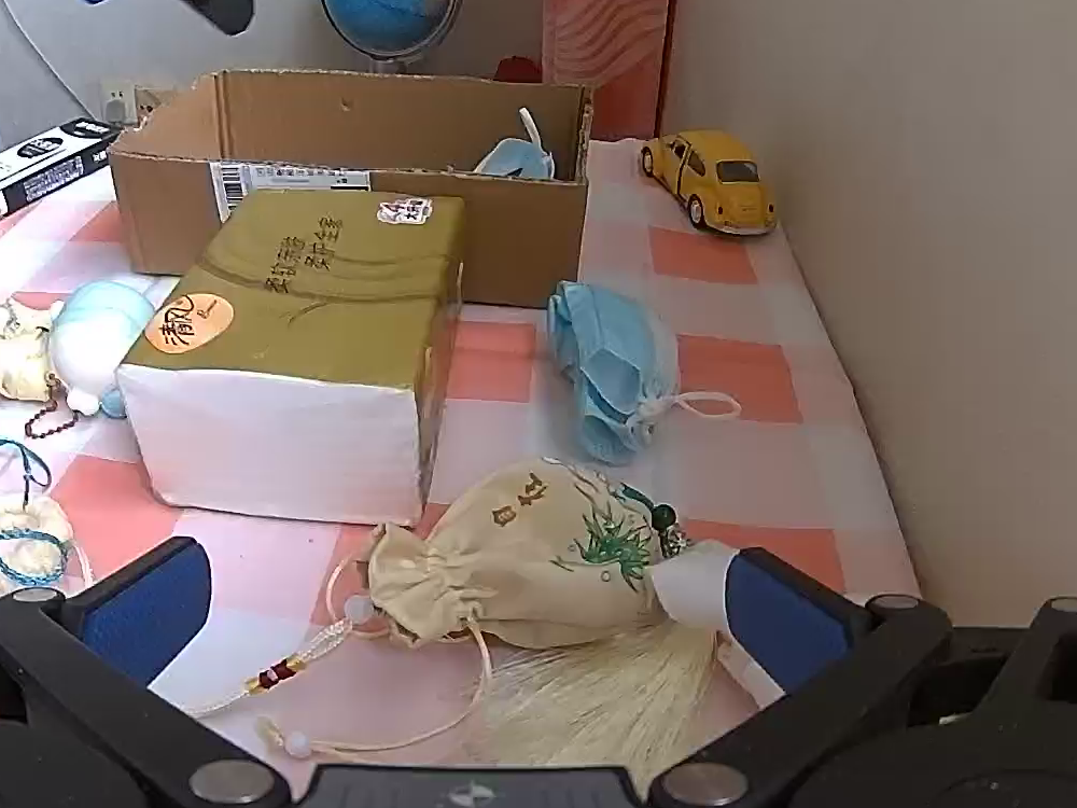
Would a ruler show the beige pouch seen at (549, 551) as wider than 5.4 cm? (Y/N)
Y
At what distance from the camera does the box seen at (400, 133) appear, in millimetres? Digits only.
456
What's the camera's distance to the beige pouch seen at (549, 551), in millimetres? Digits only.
215
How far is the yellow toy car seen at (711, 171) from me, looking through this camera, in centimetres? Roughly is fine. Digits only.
43
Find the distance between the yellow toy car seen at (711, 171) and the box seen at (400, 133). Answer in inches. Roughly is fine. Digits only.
7
